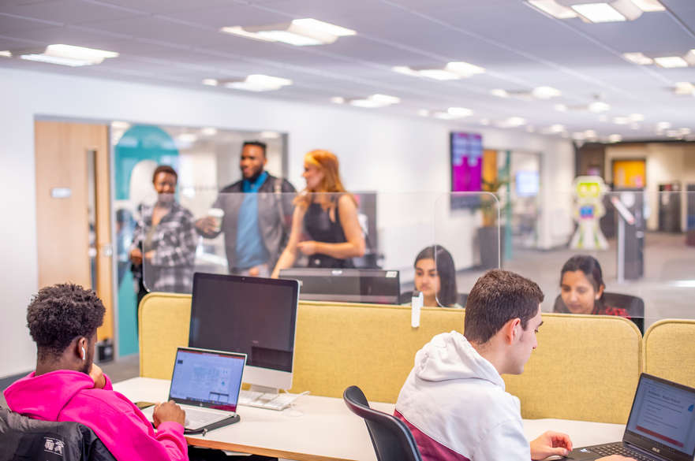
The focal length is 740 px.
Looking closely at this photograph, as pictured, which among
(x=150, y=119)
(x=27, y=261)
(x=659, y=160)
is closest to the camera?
(x=27, y=261)

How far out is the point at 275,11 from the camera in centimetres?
385

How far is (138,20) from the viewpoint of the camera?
4008mm

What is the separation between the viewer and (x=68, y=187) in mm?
6070

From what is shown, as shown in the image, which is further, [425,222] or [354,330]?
[425,222]

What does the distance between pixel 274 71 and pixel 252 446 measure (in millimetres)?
4254

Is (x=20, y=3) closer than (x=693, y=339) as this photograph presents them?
No

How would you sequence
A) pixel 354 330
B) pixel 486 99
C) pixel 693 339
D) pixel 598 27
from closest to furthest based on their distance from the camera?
pixel 693 339
pixel 354 330
pixel 598 27
pixel 486 99

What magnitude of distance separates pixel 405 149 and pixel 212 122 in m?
4.19

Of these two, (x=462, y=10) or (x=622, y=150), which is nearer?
(x=462, y=10)

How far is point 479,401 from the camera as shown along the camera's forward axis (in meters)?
1.71

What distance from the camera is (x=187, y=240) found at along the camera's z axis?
152 inches

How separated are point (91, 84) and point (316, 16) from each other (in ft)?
9.94

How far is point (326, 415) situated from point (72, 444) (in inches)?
39.5

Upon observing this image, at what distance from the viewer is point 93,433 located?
1.83m

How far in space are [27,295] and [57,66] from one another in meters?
1.78

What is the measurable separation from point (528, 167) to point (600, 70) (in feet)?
32.2

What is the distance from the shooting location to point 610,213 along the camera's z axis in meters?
9.32

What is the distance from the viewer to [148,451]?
1.95 m

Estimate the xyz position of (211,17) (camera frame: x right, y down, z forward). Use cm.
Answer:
(-73, -115, 396)

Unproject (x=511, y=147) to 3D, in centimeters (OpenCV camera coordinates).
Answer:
(326, -165, 1465)

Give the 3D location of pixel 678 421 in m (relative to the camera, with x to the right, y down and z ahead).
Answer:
(0.90, 0.52, 2.01)

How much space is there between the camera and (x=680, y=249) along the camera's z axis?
7.93m
